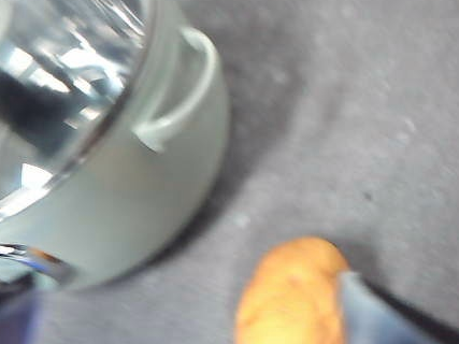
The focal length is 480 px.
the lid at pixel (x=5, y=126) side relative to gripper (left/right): Left.
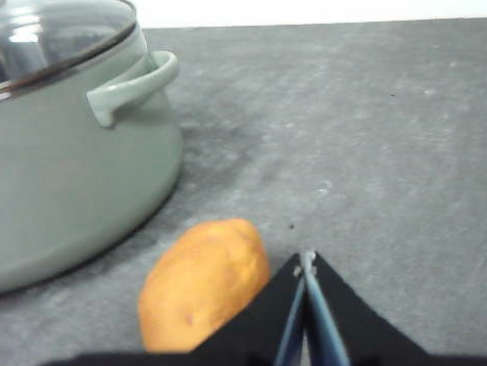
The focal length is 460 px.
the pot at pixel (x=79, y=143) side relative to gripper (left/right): Left.
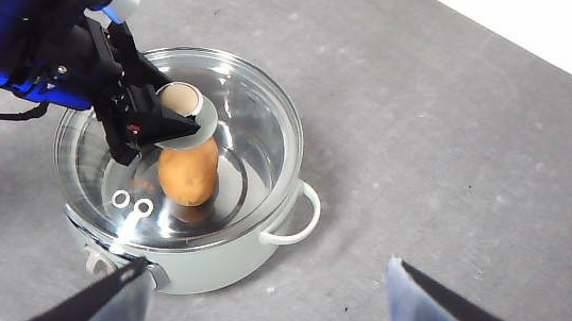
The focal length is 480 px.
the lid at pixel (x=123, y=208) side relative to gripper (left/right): Left.
